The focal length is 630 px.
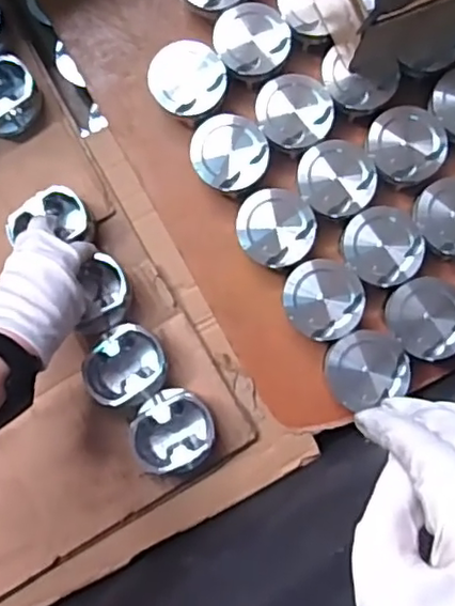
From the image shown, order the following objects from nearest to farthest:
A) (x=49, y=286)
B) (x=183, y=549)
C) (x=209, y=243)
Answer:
1. (x=49, y=286)
2. (x=183, y=549)
3. (x=209, y=243)

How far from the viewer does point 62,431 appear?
0.637 metres

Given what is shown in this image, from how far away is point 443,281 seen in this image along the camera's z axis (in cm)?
61.2

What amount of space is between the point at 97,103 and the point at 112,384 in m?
0.291

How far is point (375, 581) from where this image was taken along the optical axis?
0.260 meters

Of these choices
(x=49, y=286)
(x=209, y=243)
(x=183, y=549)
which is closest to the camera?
(x=49, y=286)

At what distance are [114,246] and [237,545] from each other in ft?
1.009

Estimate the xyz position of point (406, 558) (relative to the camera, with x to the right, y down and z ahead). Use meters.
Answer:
(0.068, 0.096, 0.255)

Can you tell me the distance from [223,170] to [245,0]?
17.5cm

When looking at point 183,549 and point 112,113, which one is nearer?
point 183,549

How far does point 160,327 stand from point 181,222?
0.360 feet

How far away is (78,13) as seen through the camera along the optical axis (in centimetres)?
65.0

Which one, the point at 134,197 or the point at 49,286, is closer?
the point at 49,286

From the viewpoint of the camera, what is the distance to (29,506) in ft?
2.080

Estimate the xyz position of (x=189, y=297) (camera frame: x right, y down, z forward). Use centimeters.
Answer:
(-3.9, -0.7, 64.8)

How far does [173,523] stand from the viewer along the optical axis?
643 mm

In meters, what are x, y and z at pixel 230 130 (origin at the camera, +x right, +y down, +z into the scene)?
(0.003, -0.170, 0.611)

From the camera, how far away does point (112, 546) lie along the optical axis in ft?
2.099

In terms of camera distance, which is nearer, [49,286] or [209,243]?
[49,286]

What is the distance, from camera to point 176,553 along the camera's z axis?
590 mm

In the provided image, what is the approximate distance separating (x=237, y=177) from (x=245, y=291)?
11.4 centimetres

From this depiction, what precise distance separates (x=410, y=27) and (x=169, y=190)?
0.945ft

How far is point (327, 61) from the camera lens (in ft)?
1.987
